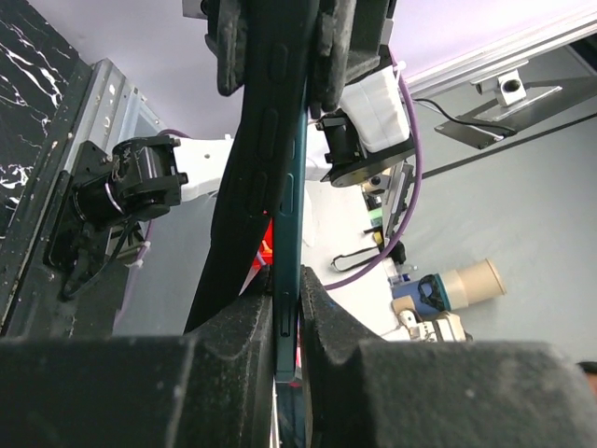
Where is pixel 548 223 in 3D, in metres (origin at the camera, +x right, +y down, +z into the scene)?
(1.699, -0.023, 2.385)

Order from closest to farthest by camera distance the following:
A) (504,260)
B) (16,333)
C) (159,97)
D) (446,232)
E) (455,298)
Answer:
(16,333)
(159,97)
(455,298)
(504,260)
(446,232)

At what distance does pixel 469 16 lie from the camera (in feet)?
1.98

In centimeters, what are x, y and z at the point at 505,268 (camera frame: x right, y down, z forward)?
(137.7, 26.6, 233.7)

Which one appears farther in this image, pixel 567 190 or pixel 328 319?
pixel 567 190

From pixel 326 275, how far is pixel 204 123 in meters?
1.83

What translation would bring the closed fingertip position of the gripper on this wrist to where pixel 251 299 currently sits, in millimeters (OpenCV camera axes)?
(-9, 2, -47)

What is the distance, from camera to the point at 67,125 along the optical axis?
487 mm

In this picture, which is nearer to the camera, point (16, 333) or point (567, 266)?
point (16, 333)

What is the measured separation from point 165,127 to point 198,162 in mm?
350

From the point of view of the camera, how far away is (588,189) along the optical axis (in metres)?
2.41

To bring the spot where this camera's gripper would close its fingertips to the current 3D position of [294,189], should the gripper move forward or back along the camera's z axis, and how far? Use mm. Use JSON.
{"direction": "back", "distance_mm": 53}

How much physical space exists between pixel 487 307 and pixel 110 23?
2.42 meters

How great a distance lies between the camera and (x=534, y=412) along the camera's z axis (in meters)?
0.03

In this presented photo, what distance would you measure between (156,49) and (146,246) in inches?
12.94

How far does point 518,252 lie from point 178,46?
8.077ft

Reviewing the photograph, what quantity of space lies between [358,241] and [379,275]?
28.0 cm

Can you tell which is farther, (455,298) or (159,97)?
(455,298)

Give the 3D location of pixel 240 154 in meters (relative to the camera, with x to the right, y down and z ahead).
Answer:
(-0.012, -0.017, 0.088)

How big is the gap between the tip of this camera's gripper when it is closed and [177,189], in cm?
29.5

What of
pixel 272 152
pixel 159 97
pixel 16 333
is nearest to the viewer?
pixel 272 152

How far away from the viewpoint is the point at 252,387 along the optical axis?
0.07 meters

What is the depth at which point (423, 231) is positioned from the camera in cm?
264.1

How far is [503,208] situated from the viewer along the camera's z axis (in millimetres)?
2520

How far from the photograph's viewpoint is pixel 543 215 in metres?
2.42

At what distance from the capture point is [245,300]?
0.331ft

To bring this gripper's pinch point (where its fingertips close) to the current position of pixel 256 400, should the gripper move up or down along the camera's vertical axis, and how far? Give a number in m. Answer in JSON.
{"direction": "down", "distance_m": 0.017}
